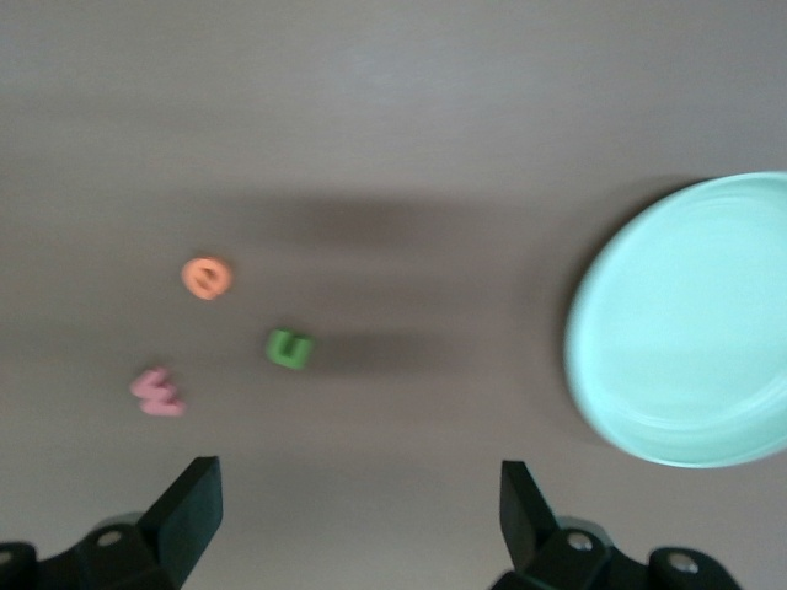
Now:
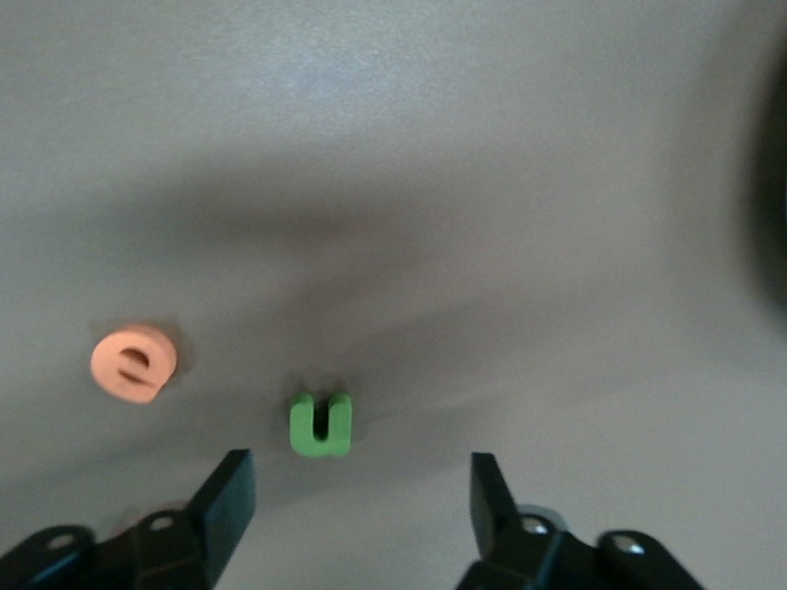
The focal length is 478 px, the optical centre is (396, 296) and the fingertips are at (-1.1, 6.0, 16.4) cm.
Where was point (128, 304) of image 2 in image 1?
[218, 247]
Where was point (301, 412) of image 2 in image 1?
[282, 336]
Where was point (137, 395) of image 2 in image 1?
[200, 293]
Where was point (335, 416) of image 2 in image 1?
[301, 346]
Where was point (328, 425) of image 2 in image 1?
[294, 350]
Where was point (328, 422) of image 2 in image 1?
[295, 348]
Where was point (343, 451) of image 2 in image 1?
[299, 366]
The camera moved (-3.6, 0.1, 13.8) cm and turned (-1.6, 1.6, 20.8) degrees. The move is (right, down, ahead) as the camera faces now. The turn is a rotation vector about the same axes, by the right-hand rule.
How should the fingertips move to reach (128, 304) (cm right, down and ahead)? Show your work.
Same point in image 1: (218, 247)
Lens distortion: small
Corrected for the turn = (218, 247) rotated by (1.6, -1.6, -20.8) degrees = (194, 303)
Disparity in x = 194 - 128 = 66 px
Pixels from centre = 194 - 396 = -202 px
Depth = (focal length · move right - pixels from centre · move ahead) / disparity = (478 · (-3.6) - (-202) · 13.8) / 66 = (-1720.8 - (-2787.6)) / 66 = 1066.8 / 66 = 16.2 cm
Right of the camera = (x - centre x) · depth / focal length = (128 - 396) · 16.2 / 478 = -9.1 cm
Down from the camera = (y - centre y) · depth / focal length = (304 - 296) · 16.2 / 478 = 0.3 cm
From the fingertips = (right, down, depth) - fingertips = (-9.1, 0.3, 16.2) - (-1.1, 6.0, 16.4) = (-8.0, -5.7, -0.2) cm
Is that point where the fingertips would close? no
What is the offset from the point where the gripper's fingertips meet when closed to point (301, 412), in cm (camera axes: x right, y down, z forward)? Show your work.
Same point in image 1: (282, 336)
Lens distortion: small
Corrected for the turn = (282, 336) rotated by (1.6, -1.6, -20.8) degrees = (288, 363)
Disparity in y = 363 - 412 = -49 px
Pixels from centre = 363 - 296 = 67 px
Depth = (focal length · move down - pixels from centre · move ahead) / disparity = (478 · 0.1 - 67 · 13.8) / (-49) = (47.8 - 924.6) / (-49) = -876.8 / (-49) = 17.9 cm
Right of the camera = (x - centre x) · depth / focal length = (301 - 396) · 17.9 / 478 = -3.6 cm
Down from the camera = (y - centre y) · depth / focal length = (412 - 296) · 17.9 / 478 = 4.3 cm
From the fingertips = (right, down, depth) - fingertips = (-3.6, 4.3, 17.9) - (-1.1, 6.0, 16.4) = (-2.5, -1.7, 1.5) cm
Is that point where the fingertips would close? no
